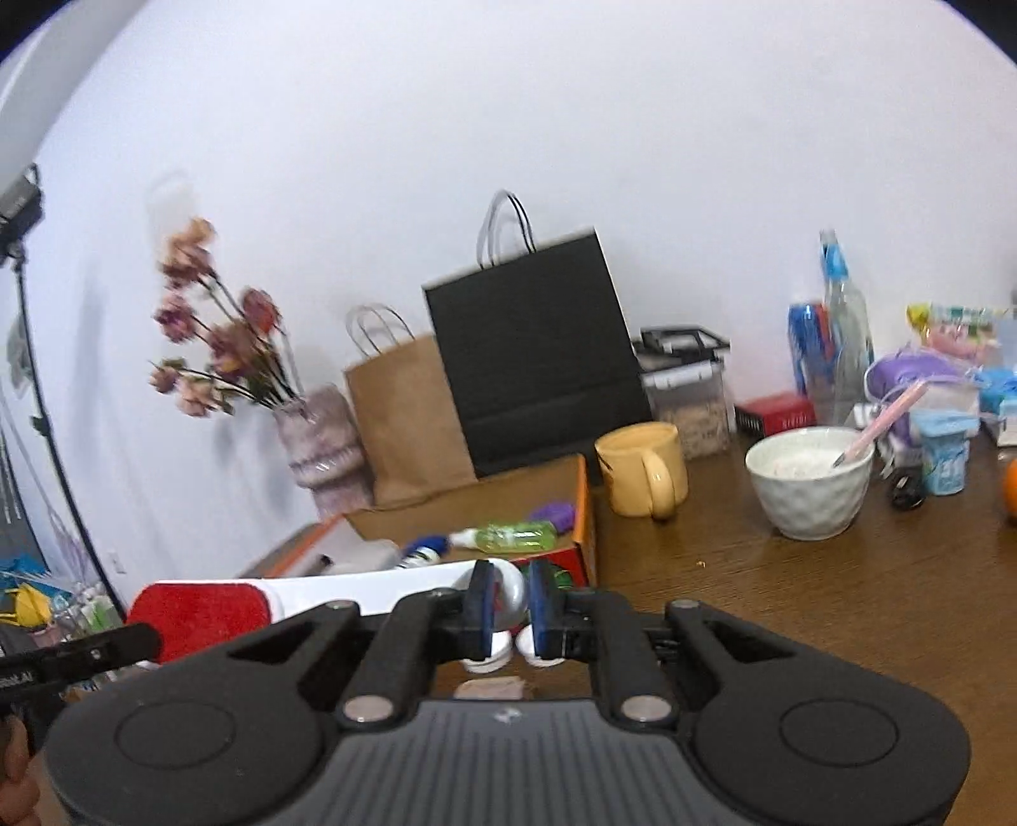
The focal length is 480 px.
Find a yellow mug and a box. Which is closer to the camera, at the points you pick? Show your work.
Yellow mug: pixel (646, 467), depth: about 46.3 cm
Box: pixel (585, 514), depth: about 39.0 cm
Compare the depths: 39.0 < 46.3
Closer to the camera: box
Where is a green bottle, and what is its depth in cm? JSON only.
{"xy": [515, 537], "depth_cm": 49.1}
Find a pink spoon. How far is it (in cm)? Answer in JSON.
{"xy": [881, 424], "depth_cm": 30.8}
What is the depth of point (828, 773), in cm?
3.6
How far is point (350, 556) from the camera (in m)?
0.527
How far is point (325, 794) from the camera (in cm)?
3.8
